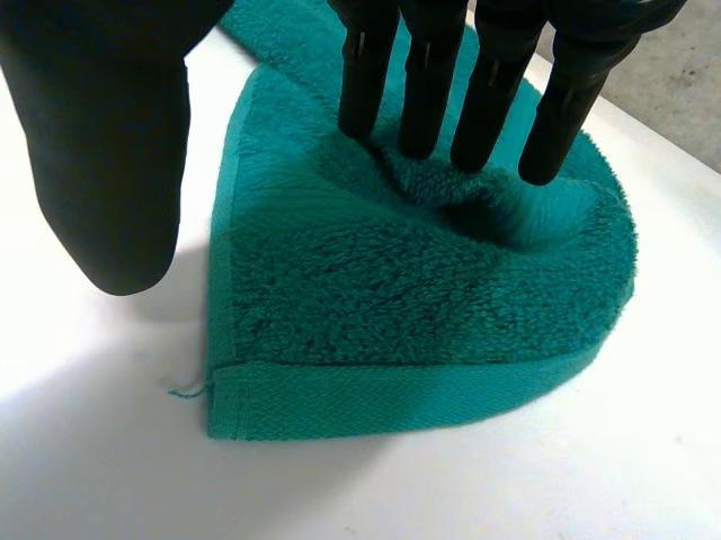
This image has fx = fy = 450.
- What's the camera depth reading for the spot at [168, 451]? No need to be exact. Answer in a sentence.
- The distance from the camera to the spot at [168, 451] is 96 millimeters.
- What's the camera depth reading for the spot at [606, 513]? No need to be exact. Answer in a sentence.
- The distance from the camera to the spot at [606, 513] is 128 millimeters.
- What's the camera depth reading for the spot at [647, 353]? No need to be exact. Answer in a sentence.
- The distance from the camera to the spot at [647, 353] is 194 millimeters.
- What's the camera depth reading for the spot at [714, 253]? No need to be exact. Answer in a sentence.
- The distance from the camera to the spot at [714, 253] is 328 millimeters.
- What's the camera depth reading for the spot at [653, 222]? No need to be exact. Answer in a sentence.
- The distance from the camera to the spot at [653, 222] is 324 millimeters.
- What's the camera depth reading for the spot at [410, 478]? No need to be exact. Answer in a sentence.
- The distance from the camera to the spot at [410, 478] is 113 millimeters.
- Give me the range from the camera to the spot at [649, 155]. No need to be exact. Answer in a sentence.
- The spot at [649, 155] appears at a camera distance of 483 millimeters.
